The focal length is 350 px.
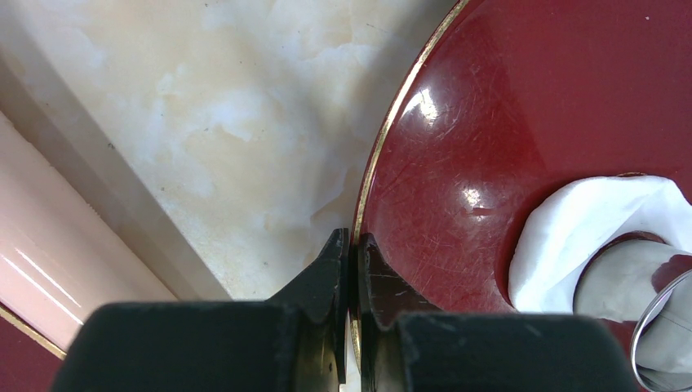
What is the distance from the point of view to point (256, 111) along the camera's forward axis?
0.135m

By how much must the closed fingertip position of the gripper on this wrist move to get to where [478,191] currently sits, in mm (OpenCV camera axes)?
(56, -21, 7)

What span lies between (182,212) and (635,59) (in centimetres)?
20.7

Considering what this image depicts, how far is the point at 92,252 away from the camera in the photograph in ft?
0.382

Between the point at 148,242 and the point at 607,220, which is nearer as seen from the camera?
the point at 148,242

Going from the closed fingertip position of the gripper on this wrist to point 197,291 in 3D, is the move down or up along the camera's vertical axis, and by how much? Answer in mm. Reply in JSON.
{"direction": "down", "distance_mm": 20}

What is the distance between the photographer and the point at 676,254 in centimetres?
16.2

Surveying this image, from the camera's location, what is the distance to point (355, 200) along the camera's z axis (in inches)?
5.96

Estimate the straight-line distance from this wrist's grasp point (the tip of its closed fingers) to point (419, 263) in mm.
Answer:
34

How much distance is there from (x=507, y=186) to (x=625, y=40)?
0.082 m

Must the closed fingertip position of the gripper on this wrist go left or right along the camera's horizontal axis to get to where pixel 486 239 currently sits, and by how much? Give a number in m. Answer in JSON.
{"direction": "right", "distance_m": 0.063}

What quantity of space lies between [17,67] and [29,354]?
10.6 centimetres

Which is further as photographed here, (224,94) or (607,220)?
(607,220)

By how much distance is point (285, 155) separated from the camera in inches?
5.54

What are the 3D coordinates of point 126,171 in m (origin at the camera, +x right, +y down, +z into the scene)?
(-0.084, -0.009, 0.130)

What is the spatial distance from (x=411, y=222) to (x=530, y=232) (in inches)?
2.28

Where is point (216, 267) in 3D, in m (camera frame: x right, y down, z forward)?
(-0.056, 0.030, 0.146)

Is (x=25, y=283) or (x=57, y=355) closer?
(x=25, y=283)

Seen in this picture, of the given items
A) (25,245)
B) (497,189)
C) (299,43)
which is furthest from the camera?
(497,189)

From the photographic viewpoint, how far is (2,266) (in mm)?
105

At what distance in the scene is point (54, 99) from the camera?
120mm

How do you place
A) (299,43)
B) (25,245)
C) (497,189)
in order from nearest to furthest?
(25,245) → (299,43) → (497,189)

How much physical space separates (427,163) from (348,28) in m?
0.062

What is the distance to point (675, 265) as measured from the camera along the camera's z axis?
0.507 feet

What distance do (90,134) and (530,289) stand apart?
0.195 meters

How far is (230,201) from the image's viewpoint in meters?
0.141

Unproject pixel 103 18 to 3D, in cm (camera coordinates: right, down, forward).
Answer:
(-8.4, -6.0, 11.7)
